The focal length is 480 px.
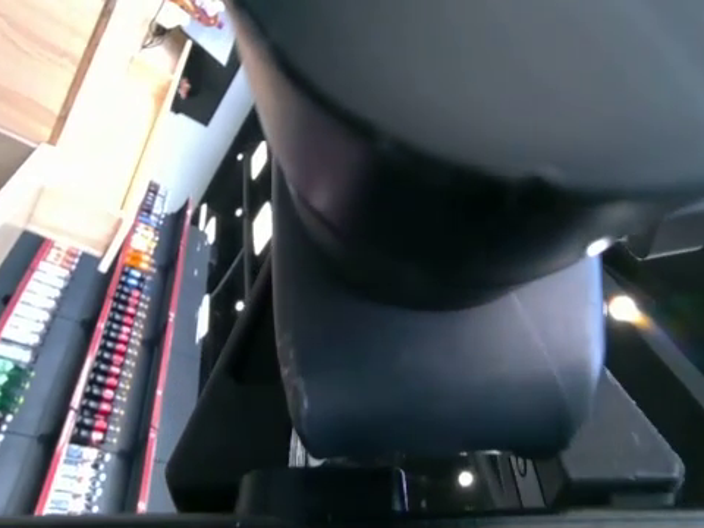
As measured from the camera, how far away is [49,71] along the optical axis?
83.5 cm

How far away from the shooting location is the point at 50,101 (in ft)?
2.829

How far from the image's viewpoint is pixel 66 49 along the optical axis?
32.45 inches

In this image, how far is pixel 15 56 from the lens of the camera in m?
0.806

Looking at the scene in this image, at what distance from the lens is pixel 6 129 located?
86.0 cm

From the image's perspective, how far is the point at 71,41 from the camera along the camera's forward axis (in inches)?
32.26
